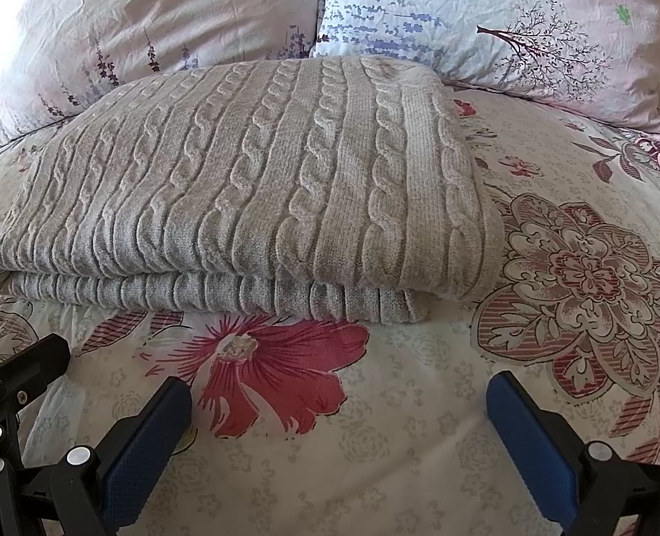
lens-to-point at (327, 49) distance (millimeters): 290
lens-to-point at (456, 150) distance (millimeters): 125
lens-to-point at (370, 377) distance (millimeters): 111
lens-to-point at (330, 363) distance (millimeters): 116
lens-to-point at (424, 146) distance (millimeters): 130
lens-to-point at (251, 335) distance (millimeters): 126
